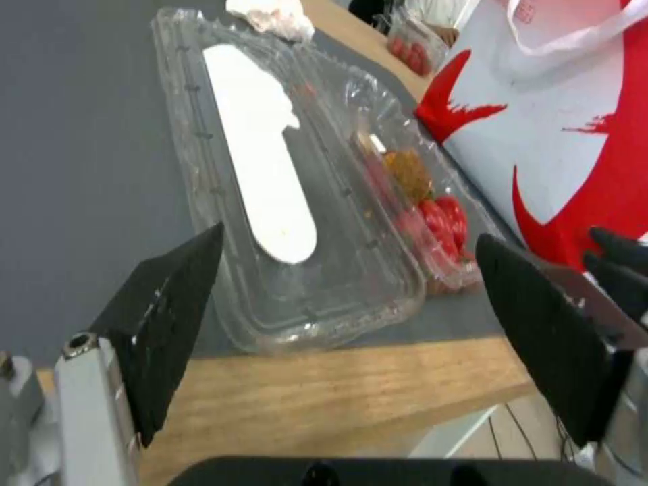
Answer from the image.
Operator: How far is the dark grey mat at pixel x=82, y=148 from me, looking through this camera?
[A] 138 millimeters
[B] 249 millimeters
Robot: [A] 138 millimeters
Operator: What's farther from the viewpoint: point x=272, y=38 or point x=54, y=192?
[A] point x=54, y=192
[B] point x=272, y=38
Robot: [B] point x=272, y=38
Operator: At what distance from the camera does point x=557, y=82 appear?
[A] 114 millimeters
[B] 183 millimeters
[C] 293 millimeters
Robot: [C] 293 millimeters
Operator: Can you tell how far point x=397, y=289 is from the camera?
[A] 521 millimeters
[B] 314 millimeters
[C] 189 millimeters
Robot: [C] 189 millimeters
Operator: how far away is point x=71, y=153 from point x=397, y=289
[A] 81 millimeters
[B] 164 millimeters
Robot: [B] 164 millimeters
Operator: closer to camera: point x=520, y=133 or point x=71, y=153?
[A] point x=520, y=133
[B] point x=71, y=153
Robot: [B] point x=71, y=153
